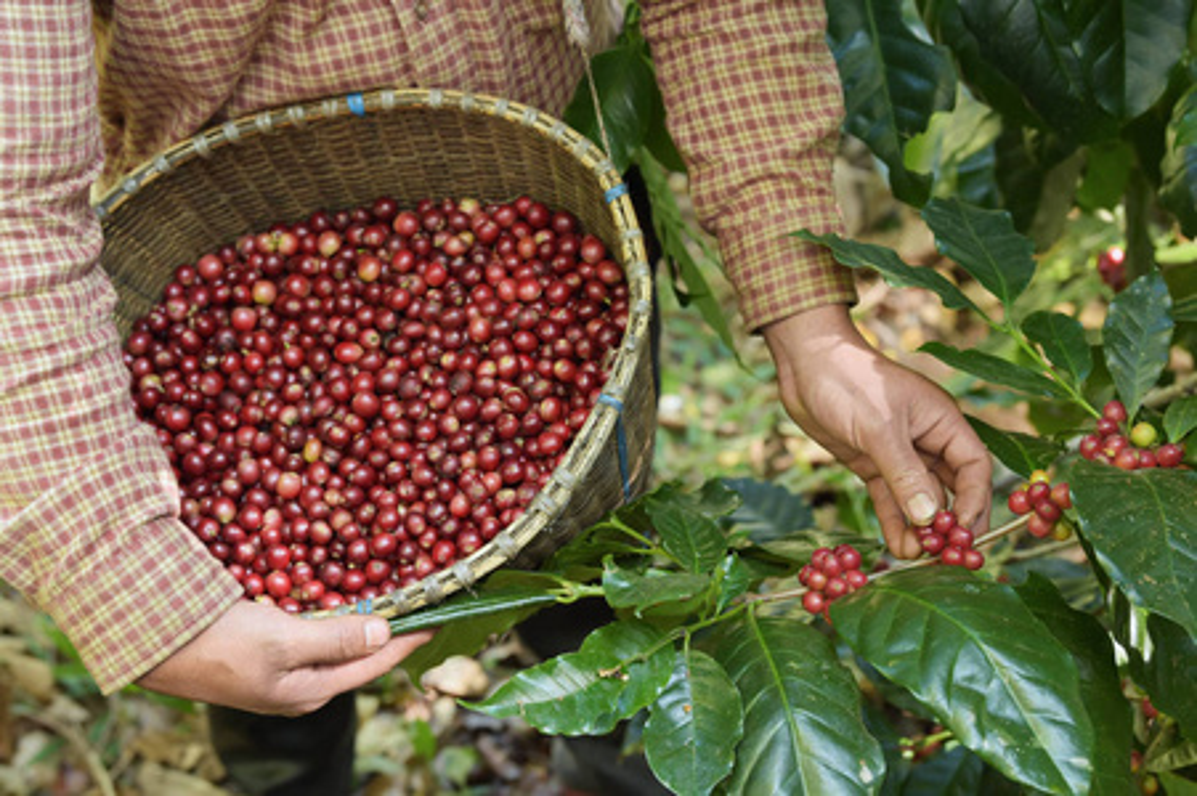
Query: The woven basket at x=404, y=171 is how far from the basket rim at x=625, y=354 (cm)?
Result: 26.8 centimeters or so.
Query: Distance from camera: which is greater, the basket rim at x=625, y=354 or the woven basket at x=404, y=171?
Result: The woven basket lies farther out.
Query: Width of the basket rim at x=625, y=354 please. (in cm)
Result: Close to 27.6 centimeters.
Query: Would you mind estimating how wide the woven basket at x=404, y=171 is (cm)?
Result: The woven basket at x=404, y=171: about 32.8 centimeters.
